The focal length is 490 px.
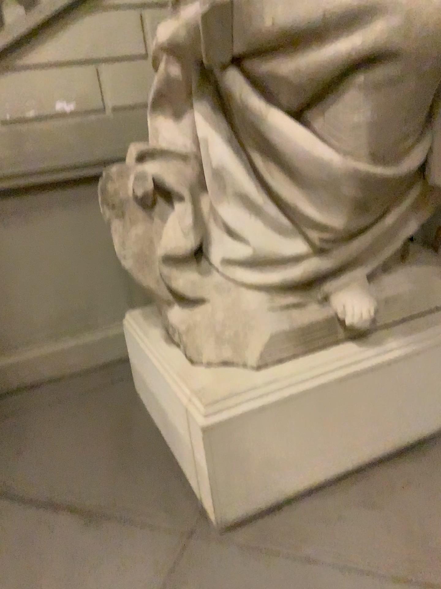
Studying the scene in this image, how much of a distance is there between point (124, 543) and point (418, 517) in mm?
1063

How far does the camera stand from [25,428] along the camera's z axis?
257cm

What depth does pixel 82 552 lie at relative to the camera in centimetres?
180

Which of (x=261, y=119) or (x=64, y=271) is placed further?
(x=64, y=271)

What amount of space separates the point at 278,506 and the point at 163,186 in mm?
1341

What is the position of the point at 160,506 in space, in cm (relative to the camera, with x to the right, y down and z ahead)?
(-23, 87, 195)

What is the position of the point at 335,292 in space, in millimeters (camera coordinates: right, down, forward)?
(451, 16, 1903)

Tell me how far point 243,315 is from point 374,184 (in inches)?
26.8

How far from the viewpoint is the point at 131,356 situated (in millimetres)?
2561

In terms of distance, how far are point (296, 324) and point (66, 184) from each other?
184 centimetres

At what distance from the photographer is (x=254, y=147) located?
5.65ft

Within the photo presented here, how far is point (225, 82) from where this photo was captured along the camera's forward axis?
171 cm

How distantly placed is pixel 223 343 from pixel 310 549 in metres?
0.78

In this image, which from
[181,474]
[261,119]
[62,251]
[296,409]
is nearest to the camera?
[261,119]

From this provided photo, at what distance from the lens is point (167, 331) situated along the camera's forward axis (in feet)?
6.85

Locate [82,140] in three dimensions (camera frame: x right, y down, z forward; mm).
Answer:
(-885, -954, 3164)

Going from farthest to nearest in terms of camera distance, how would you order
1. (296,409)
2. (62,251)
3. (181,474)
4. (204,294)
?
(62,251), (181,474), (204,294), (296,409)

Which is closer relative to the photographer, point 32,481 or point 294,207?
point 294,207

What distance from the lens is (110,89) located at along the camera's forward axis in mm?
3178

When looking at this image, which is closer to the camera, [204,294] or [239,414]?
[239,414]

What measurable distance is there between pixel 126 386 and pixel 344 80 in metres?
1.98

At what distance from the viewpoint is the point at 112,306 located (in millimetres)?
3197

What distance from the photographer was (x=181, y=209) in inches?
78.4
